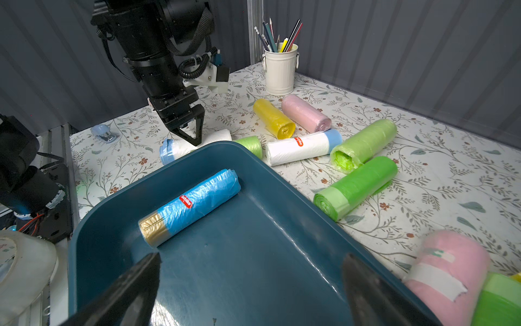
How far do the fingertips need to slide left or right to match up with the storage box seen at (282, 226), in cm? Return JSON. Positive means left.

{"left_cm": -4.2}

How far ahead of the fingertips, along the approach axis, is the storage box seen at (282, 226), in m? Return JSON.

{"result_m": 0.143}

